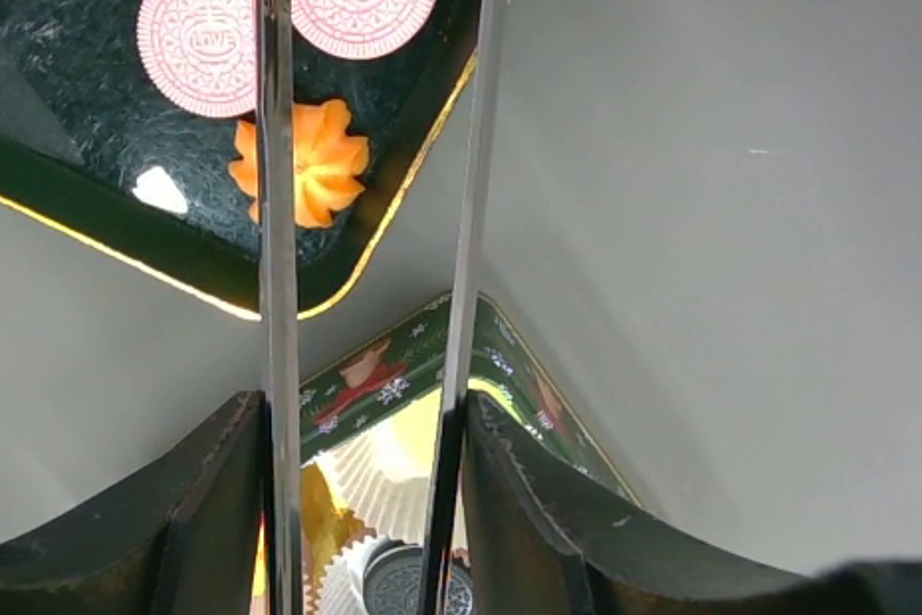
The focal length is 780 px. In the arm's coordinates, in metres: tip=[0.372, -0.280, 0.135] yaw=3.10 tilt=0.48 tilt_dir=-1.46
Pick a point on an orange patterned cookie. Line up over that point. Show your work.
Orange patterned cookie: pixel (332, 159)
Spot straight below the gripper: (394, 233)
Gap right in the image ≈ -0.018 m
Gap up in the image ≈ 0.027 m
Image right, in the arm's axes = (cos(yaw), sin(yaw)) = (cos(3.10), sin(3.10)) = (-0.999, 0.042)
Image up, in the arm's axes = (-sin(yaw), cos(yaw)) = (-0.042, -0.999)
Move = gap right × image right + gap up × image up = -0.018 × (-0.999, 0.042) + 0.027 × (-0.042, -0.999) = (0.017, -0.028) m
New position = tip + move = (0.372, -0.280) + (0.017, -0.028) = (0.389, -0.308) m
Distance to move = √(0.017² + (-0.028)²) = 0.033 m
Lined up to begin with (within 0.02 m)? 0.033 ≥ 0.02, so no
